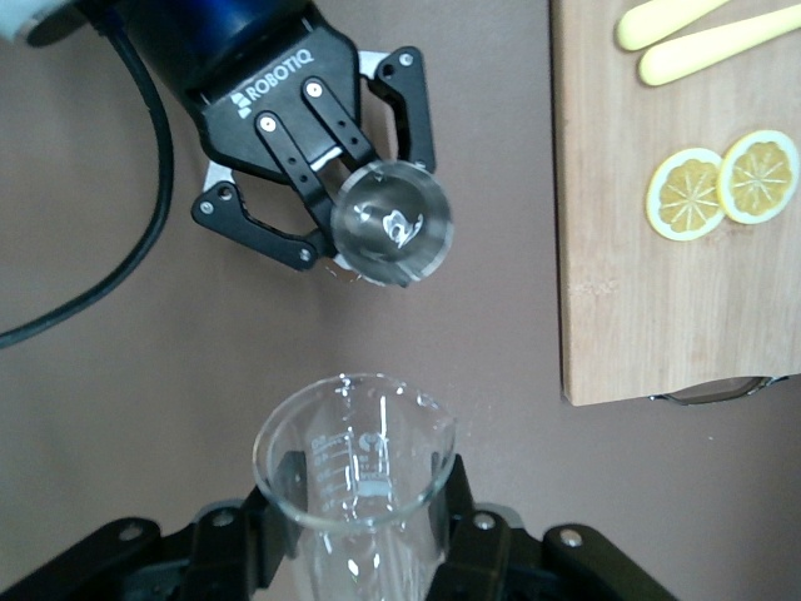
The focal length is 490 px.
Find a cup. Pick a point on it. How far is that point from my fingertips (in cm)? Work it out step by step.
Where the fingertips would meet: at (371, 479), depth ≈ 16.4 cm
Cup: at (354, 456), depth ≈ 19.1 cm
Forward = object depth − fingertip depth = 19.1 − 16.4 = 2.7 cm
Right of the fingertips ≈ -0.8 cm
Down from the fingertips ≈ 0.1 cm
Distance = √(forward² + right² + down²) = √(2.7² + (-0.8)² + 0.1²) = 2.8 cm
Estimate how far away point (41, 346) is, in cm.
33.9
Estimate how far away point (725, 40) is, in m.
0.28
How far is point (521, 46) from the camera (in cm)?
30.0
